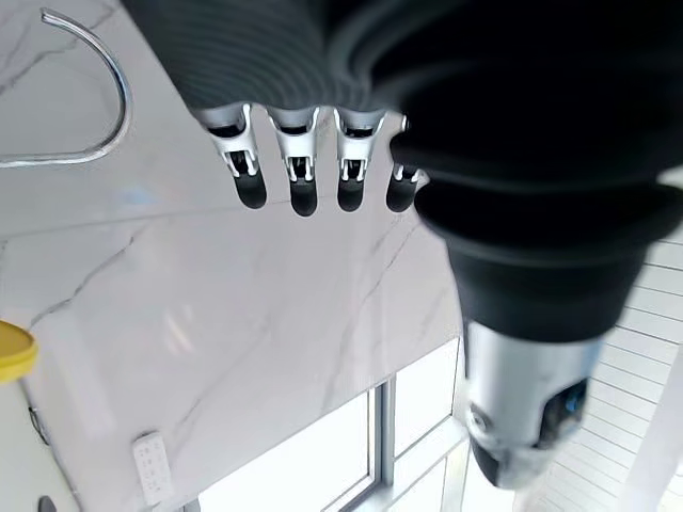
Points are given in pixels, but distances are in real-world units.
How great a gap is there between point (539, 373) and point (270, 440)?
1222 mm

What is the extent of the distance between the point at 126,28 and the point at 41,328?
2.050 ft

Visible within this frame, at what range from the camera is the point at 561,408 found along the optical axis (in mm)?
70

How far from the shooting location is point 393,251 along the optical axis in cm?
129.0

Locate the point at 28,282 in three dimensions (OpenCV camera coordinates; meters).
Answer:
(-0.620, 0.017, 0.641)

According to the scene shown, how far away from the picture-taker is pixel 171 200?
2.518 ft

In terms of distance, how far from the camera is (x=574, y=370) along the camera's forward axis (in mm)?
63

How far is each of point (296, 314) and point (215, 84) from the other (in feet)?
3.32

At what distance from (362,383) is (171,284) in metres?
0.86

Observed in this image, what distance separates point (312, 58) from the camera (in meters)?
0.06

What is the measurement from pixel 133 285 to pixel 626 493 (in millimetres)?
2675

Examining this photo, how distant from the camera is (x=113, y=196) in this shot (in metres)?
0.70

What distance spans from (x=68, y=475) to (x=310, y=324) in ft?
2.28

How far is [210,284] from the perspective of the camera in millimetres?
867

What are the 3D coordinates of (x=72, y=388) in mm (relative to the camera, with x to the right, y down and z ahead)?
(-605, 255, 726)

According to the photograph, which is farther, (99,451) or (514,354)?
(99,451)

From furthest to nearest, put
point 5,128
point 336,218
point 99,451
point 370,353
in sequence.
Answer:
point 370,353, point 336,218, point 99,451, point 5,128

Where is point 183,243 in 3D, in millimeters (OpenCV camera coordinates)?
(-397, -73, 804)

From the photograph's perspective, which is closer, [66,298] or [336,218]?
[66,298]

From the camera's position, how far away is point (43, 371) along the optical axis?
685 mm

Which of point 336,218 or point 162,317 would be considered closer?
point 162,317

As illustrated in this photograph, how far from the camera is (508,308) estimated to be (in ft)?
0.20

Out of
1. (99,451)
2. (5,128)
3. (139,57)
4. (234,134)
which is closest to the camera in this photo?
(234,134)
